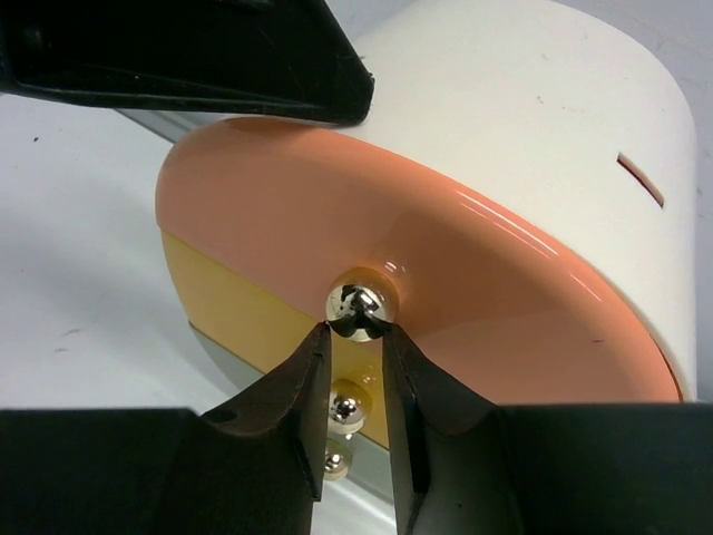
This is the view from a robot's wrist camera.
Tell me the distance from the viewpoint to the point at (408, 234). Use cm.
12.3
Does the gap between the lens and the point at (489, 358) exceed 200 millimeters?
no
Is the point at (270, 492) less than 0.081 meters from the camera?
yes
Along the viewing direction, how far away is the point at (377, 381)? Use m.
0.176
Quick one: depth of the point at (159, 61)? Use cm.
9.4
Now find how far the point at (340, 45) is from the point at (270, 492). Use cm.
9.6
